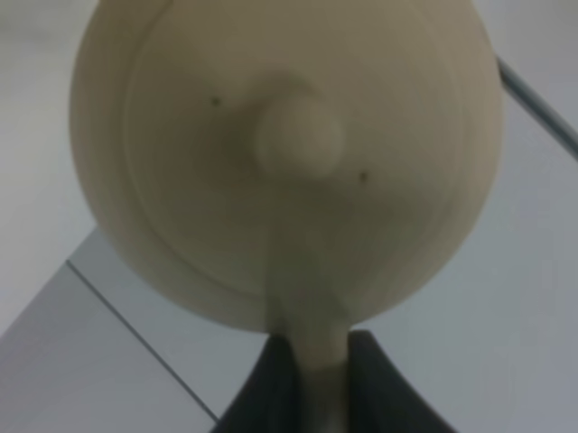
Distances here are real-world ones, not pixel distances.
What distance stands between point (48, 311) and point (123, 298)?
7.6cm

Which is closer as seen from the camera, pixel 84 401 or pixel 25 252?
pixel 25 252

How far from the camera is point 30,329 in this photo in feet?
1.761

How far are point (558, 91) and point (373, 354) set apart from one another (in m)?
0.311

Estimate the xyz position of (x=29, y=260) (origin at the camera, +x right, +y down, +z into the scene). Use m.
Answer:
(-0.188, 0.029, 0.400)

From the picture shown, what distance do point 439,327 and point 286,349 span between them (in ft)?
1.201

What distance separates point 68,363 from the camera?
21.22 inches

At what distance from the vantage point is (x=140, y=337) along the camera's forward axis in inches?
20.76

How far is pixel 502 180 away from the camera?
1.314 feet

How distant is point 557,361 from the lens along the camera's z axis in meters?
0.432

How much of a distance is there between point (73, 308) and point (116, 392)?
3.66 inches

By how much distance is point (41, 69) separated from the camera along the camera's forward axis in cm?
23.3

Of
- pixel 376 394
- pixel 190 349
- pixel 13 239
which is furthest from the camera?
pixel 190 349

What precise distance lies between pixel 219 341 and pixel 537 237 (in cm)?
29.2

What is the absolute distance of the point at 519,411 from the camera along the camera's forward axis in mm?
449

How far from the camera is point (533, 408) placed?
0.446m

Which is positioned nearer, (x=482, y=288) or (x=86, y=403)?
(x=482, y=288)

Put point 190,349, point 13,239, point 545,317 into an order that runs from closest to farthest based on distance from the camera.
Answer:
point 13,239
point 545,317
point 190,349

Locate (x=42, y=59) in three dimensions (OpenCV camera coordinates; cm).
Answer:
(-10.2, -6.7, 23.0)

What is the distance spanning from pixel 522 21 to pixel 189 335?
0.380 metres

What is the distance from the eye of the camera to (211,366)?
0.522 metres

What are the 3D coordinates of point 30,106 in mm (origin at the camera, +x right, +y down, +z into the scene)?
(-113, -50, 241)

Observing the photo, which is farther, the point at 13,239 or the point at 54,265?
the point at 54,265
